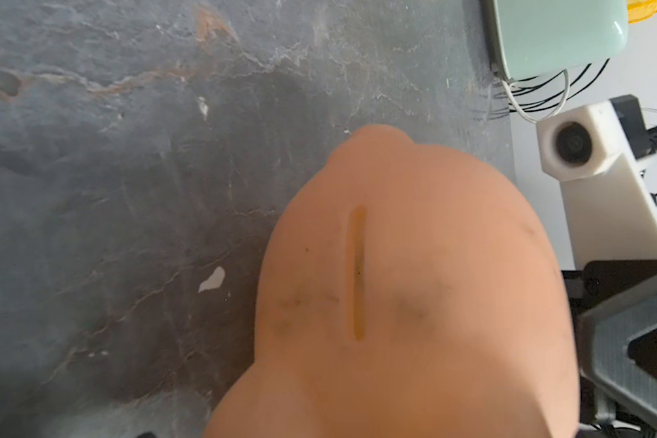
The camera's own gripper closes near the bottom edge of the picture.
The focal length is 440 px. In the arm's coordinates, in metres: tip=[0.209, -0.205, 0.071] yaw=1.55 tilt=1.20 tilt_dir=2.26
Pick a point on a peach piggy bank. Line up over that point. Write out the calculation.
Peach piggy bank: at (401, 402)
Going straight down, the gripper lands at: (365, 430)
Error right in the image: about 0.002 m
Error up in the image: about 0.006 m
Image right, in the arm's axes = (cos(yaw), sin(yaw)) = (cos(1.55), sin(1.55)) = (0.021, 1.000)
Image up, in the arm's axes = (-sin(yaw), cos(yaw)) = (-1.000, 0.021)
Move = error right * image right + error up * image up = 0.002 * (0.021, 1.000) + 0.006 * (-1.000, 0.021) = (-0.006, 0.002) m
Target = tip + move = (0.209, -0.205) + (-0.006, 0.002) = (0.203, -0.203) m
Length of the move = sqrt((-0.006)^2 + 0.002^2) = 0.006 m
Lined up to begin with (within 0.02 m)? 0.006 < 0.02, so yes
